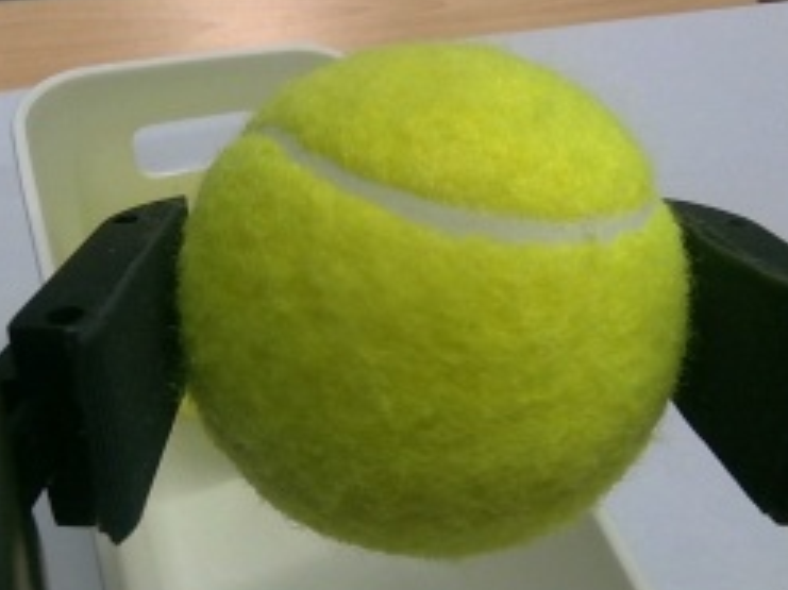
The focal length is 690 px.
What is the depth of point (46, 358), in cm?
7.4
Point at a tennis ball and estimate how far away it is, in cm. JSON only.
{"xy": [435, 263], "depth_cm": 7.5}
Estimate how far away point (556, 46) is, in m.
0.391
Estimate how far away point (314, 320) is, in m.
0.079
